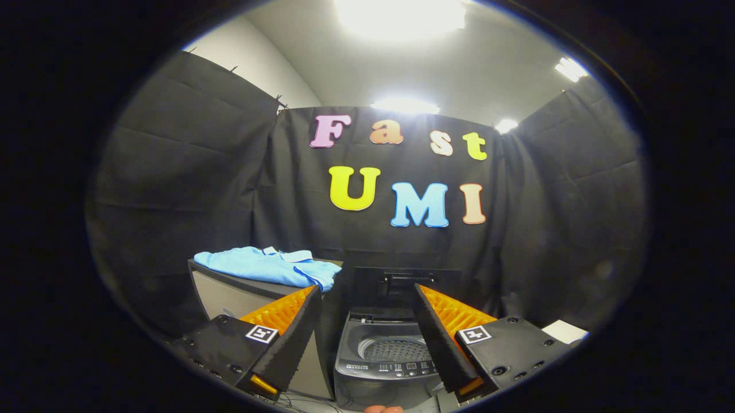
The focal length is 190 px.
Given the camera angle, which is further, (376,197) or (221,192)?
(376,197)

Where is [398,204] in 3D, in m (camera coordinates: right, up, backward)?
(0.145, 0.037, -1.048)

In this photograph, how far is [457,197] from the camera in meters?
1.029

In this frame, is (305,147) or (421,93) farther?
(421,93)

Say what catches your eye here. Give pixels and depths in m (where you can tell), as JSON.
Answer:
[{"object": "shirt", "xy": [270, 265], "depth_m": 0.344}, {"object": "cabinet", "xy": [230, 295], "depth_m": 0.261}, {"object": "washer", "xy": [383, 358]}]

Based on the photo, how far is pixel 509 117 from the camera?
165.8 cm

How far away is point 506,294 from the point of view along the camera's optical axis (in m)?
0.770

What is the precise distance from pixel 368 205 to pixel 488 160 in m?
0.892

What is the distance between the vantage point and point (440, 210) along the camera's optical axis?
1.022 metres

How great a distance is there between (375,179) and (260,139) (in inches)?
32.39

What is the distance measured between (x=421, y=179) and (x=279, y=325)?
1.075 m

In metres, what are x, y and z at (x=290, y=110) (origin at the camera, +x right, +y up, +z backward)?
(-0.596, 0.833, -1.052)

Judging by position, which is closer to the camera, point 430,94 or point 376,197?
point 376,197

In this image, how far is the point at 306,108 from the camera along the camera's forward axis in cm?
108.9

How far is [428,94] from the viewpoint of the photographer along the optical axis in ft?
5.680

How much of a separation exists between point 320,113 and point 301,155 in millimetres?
417

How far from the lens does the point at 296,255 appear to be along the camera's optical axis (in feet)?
1.556

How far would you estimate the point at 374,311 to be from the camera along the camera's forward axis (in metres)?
0.506
